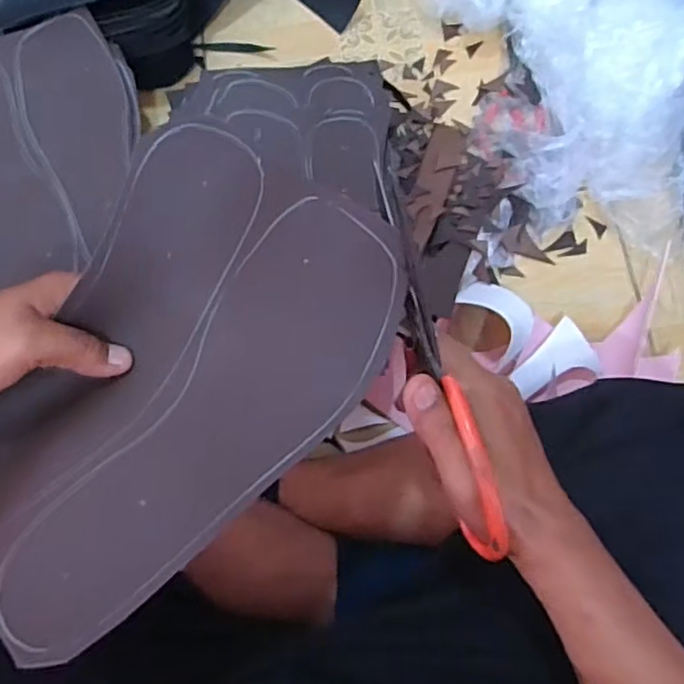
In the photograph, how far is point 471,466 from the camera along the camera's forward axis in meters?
0.326

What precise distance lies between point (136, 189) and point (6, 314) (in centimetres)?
9.2

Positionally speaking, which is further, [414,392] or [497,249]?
[497,249]

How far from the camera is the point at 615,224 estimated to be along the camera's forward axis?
0.636m

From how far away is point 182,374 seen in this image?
0.357 m

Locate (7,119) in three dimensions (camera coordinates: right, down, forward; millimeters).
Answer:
(-310, -207, 556)

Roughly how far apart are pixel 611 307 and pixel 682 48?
252mm

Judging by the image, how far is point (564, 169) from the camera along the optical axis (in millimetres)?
600

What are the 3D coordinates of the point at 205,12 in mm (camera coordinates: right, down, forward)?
(-149, -359, 644)

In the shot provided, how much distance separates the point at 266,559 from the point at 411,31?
0.553 metres

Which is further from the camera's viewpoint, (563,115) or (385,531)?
(563,115)

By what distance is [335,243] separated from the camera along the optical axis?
34.8 centimetres

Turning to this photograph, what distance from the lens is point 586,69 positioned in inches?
22.65

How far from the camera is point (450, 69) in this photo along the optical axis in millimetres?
664

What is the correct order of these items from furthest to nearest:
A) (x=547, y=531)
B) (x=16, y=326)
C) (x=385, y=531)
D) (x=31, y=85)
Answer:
(x=31, y=85) > (x=385, y=531) > (x=547, y=531) > (x=16, y=326)

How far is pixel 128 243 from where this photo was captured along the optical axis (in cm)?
34.6

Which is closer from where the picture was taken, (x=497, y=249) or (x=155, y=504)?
(x=155, y=504)

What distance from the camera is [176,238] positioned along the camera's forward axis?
0.354 m

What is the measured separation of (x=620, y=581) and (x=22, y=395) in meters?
0.352

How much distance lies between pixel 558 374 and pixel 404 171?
24.6cm

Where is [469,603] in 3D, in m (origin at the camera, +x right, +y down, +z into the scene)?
(0.087, 0.176, 0.470)

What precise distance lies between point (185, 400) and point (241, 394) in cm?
3.0

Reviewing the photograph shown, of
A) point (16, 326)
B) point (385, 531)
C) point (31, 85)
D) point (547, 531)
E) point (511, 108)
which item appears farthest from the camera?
point (511, 108)
